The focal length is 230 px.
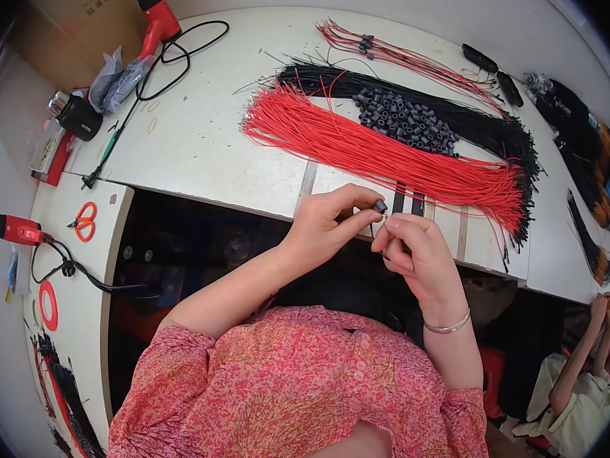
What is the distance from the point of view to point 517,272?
0.909 feet

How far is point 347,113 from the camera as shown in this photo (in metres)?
0.342

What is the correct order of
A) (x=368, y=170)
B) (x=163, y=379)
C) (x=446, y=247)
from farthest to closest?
(x=368, y=170)
(x=446, y=247)
(x=163, y=379)

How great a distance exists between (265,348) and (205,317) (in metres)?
0.102

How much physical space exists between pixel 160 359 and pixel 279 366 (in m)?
0.139

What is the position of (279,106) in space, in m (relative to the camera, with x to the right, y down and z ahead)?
(-0.039, -0.190, 0.327)

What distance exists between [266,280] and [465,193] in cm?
31.3

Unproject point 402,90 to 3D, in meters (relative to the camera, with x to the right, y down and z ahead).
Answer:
(0.170, -0.243, 0.331)

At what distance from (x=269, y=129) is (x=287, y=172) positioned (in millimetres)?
77

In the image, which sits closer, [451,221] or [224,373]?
[224,373]

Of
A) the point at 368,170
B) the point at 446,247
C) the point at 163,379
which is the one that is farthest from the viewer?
the point at 368,170

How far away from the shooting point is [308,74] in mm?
332

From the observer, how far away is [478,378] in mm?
226

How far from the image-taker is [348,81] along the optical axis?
0.328 metres

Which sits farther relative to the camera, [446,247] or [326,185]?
[326,185]

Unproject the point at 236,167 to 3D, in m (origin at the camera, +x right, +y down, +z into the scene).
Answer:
(-0.102, -0.093, 0.331)

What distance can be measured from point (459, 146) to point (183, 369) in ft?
1.656

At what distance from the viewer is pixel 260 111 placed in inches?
13.02

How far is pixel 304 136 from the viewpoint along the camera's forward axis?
0.319 metres

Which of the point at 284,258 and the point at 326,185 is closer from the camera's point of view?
the point at 284,258

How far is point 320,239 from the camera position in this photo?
0.798 ft

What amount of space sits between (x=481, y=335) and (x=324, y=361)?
1004 mm

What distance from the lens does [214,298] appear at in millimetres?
280
